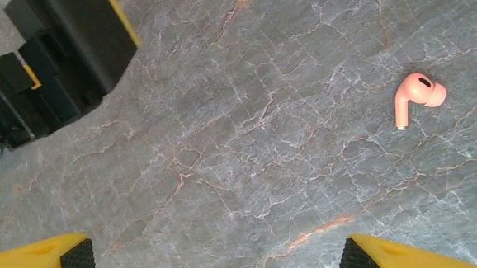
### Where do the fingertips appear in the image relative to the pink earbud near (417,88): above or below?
below

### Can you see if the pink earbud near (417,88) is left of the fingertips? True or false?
false

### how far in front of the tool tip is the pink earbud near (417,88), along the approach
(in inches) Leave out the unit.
3.7

